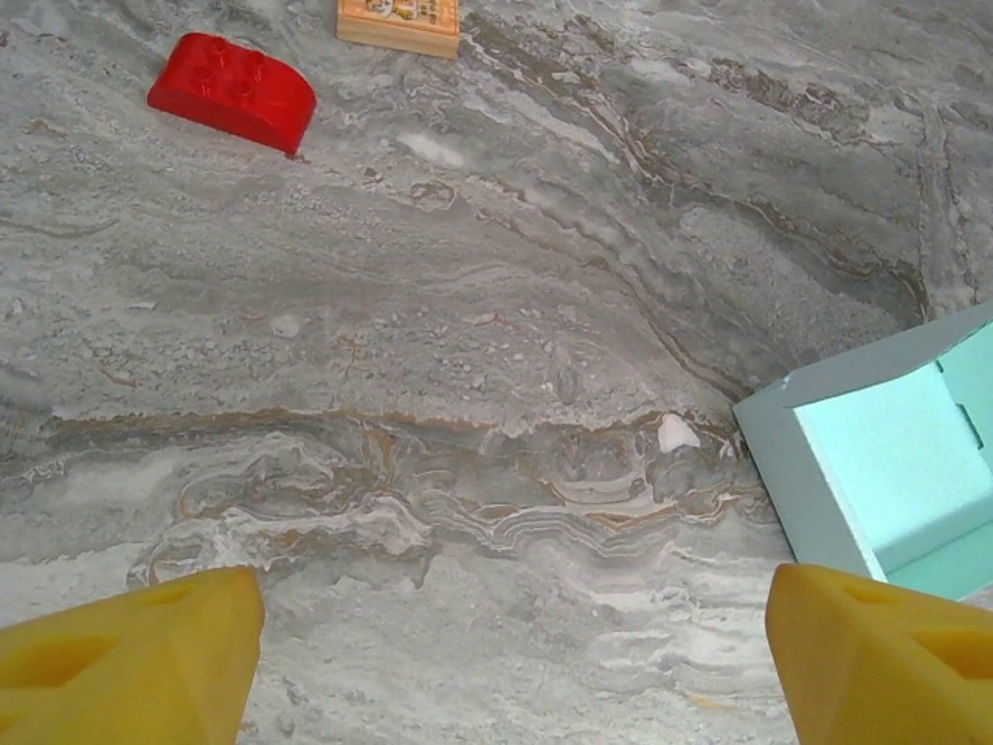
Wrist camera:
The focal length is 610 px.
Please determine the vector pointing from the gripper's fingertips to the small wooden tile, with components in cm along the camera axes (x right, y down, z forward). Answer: (-4.2, -20.7, 20.8)
